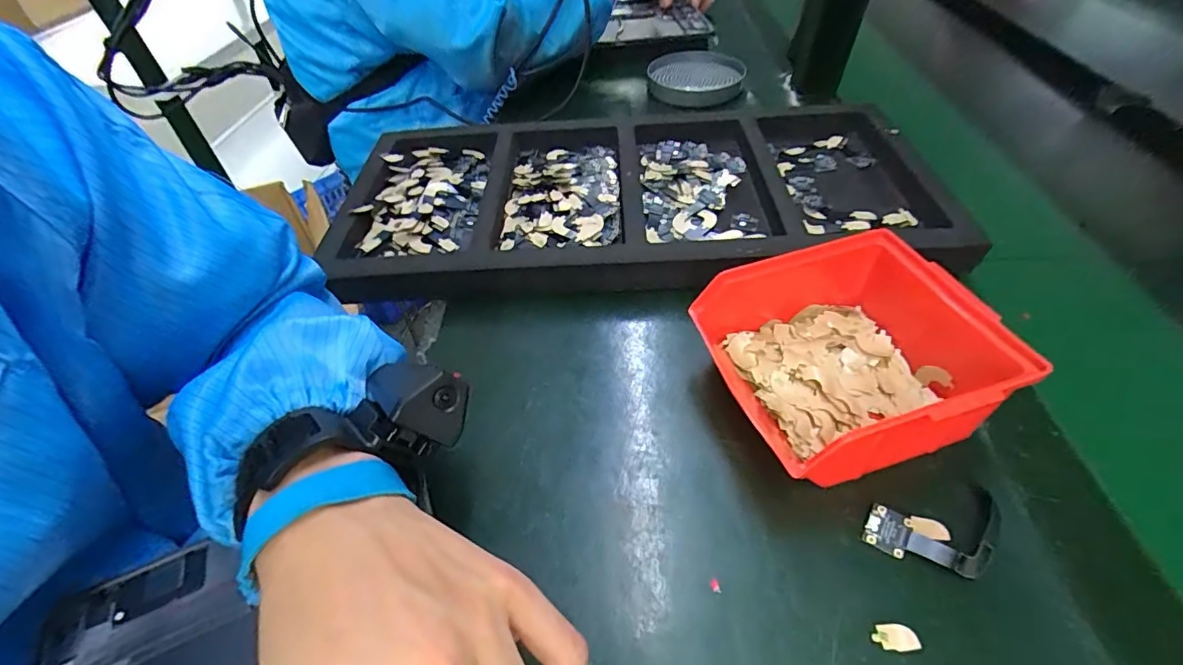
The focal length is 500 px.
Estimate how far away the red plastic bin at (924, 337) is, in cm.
28.2
